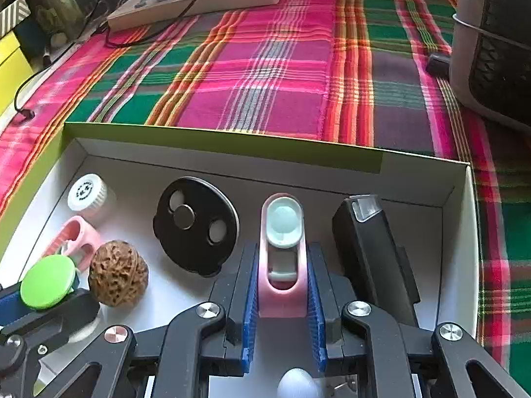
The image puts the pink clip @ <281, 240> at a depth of 11.3 centimetres.
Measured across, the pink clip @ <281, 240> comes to 1.8 centimetres.
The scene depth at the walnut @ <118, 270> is 11.3 centimetres.
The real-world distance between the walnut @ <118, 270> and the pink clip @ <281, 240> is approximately 7.2 centimetres.
